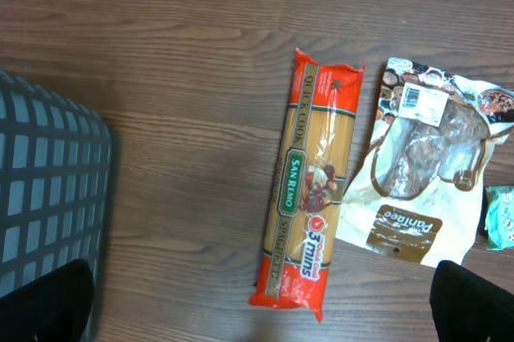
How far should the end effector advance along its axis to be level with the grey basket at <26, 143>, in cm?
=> approximately 15.4 centimetres
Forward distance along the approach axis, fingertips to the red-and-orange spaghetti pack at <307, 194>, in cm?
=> approximately 24.6 centimetres
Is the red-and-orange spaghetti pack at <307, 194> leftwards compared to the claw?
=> no
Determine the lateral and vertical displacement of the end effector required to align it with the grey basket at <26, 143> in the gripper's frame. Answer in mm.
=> 176 millimetres left; 20 millimetres down
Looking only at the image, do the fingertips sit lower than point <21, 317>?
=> no
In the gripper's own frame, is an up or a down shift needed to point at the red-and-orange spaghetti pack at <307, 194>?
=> down
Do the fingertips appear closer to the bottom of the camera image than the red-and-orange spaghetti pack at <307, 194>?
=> yes
